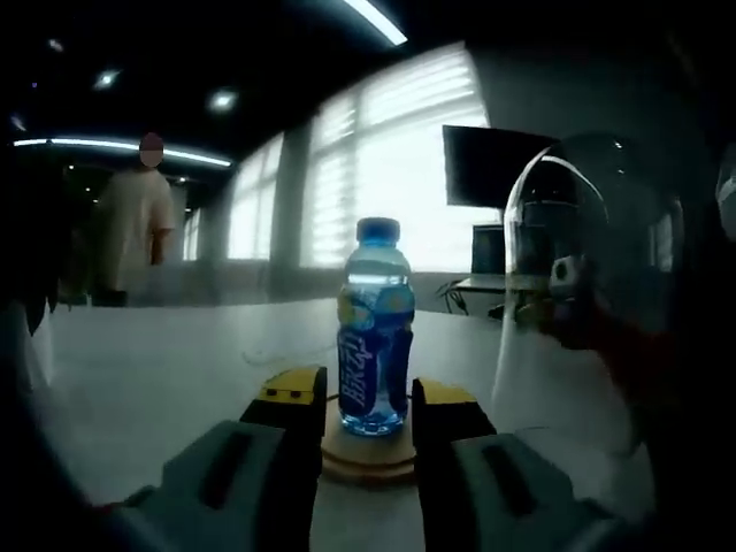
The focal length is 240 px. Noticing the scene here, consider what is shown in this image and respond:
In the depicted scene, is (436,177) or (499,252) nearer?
(499,252)

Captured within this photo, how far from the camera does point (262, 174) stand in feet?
10.478

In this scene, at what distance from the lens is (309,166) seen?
2.400 m

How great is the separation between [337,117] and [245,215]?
224.4 cm

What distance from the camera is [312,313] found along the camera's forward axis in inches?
35.71

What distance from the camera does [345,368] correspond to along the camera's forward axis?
204 millimetres

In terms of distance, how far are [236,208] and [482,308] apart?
4260 mm

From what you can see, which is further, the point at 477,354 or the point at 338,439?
the point at 477,354

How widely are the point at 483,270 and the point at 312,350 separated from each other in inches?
33.25

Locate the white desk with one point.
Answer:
(161,369)

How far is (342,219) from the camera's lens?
2029 millimetres

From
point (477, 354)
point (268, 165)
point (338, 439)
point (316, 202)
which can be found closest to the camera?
point (338, 439)

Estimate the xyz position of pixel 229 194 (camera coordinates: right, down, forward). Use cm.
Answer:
(-294.6, -146.2, 413.1)

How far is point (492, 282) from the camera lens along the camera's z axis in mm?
836

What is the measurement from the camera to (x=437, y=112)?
4.802 ft

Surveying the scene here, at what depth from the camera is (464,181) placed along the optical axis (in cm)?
90.7

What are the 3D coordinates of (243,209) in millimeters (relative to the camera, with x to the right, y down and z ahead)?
(-2205, -959, 3566)

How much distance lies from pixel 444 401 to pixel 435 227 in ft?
4.838
